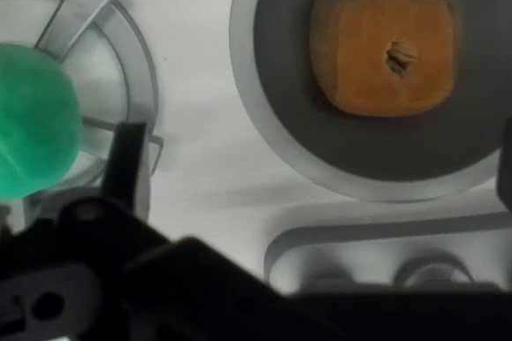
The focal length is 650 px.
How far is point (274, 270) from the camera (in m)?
0.330
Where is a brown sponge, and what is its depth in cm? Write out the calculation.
Location: (385, 26)
Edge pixels: (309, 39), (457, 39)
Size in the image = 457 - 309 = 148 px
Physical size ≈ 6.7 cm
Distance = focal length · physical size / size in the image = 650 · 6.7 / 148 = 29.4 cm
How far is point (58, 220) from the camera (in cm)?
11.2
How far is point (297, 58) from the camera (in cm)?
31.8
